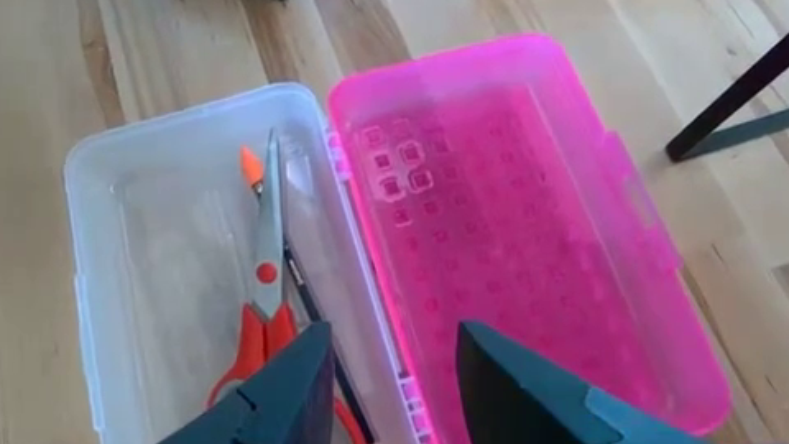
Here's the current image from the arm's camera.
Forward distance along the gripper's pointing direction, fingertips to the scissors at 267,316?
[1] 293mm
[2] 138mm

2

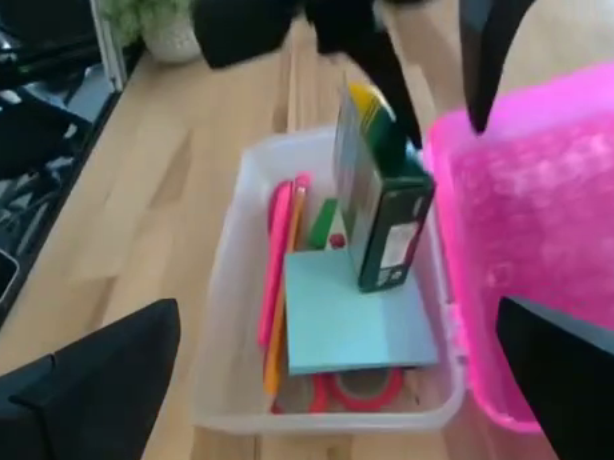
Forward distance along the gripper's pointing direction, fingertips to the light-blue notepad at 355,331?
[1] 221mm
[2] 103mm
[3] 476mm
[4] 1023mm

2

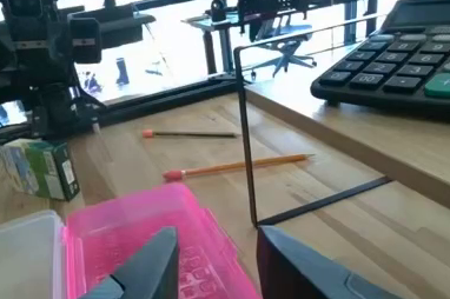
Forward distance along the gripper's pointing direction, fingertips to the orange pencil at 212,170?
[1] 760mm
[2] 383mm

2

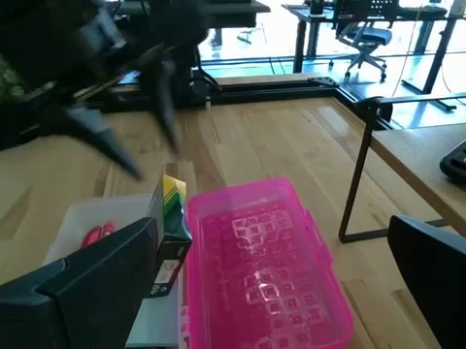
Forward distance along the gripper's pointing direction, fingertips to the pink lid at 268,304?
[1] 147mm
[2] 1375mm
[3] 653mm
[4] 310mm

1

